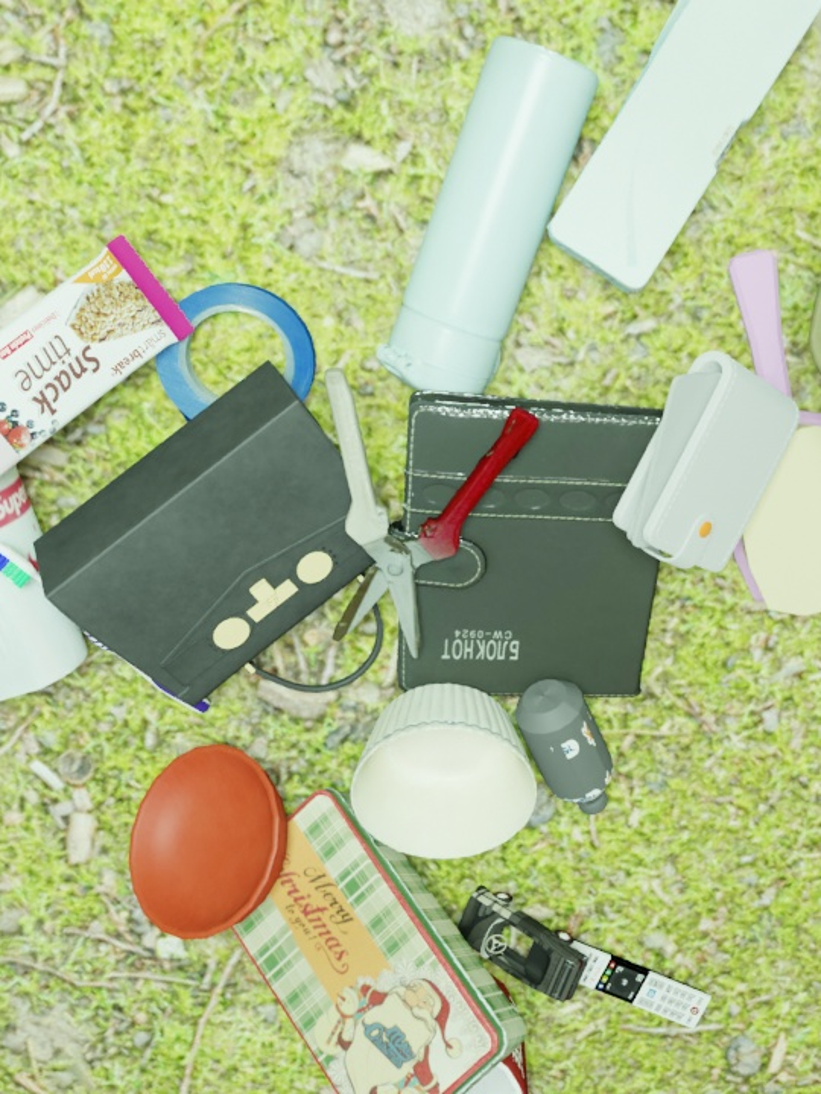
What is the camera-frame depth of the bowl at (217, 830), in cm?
89.3
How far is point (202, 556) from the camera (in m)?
0.815
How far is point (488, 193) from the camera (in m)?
0.778
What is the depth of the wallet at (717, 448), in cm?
78.9
